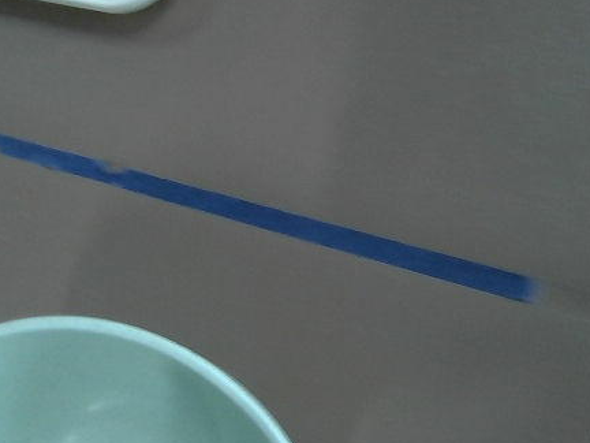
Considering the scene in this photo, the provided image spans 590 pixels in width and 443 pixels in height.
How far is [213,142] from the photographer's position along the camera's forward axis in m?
0.287

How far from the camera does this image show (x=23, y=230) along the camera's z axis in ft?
0.999

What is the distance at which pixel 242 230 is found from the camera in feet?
0.902

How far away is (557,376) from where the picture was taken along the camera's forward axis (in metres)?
0.230

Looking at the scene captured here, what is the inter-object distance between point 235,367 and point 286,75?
5.09 inches

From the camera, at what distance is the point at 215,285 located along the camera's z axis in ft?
0.896

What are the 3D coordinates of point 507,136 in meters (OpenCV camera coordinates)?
(0.084, -0.034, 0.253)

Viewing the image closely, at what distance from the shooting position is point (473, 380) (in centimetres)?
23.8

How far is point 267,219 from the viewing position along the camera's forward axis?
0.273m

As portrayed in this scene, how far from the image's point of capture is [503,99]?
0.257 meters

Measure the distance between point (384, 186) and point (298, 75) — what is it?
6.4 centimetres

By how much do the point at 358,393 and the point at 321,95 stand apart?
127mm

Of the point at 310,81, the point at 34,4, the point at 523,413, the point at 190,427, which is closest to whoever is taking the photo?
the point at 190,427

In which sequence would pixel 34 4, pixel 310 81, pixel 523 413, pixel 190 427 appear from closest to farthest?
1. pixel 190 427
2. pixel 523 413
3. pixel 310 81
4. pixel 34 4

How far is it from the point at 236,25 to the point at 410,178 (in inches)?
4.32

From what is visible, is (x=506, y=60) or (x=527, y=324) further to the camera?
(x=506, y=60)

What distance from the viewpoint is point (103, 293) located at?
11.27 inches

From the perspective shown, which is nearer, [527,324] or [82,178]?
[527,324]

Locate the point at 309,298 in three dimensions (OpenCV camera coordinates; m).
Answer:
(0.006, 0.032, 0.261)

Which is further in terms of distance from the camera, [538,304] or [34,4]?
[34,4]

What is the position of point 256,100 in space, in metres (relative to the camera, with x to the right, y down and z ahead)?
(-0.018, -0.054, 0.286)

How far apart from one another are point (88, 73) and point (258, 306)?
0.482 feet

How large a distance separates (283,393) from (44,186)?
0.507 feet
